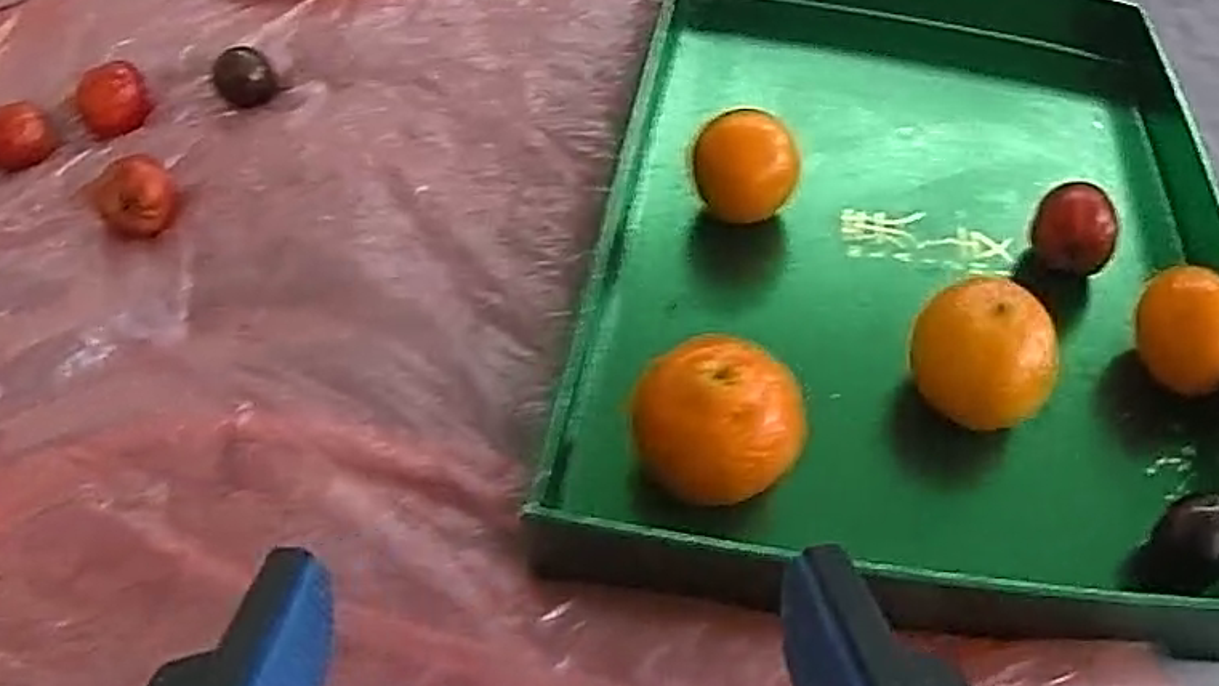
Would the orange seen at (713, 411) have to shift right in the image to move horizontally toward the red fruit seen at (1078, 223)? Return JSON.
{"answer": "yes"}
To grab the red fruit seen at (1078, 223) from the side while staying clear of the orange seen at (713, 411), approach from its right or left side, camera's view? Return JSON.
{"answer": "right"}
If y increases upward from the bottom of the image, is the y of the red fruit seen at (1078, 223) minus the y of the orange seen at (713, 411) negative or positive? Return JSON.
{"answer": "positive"}
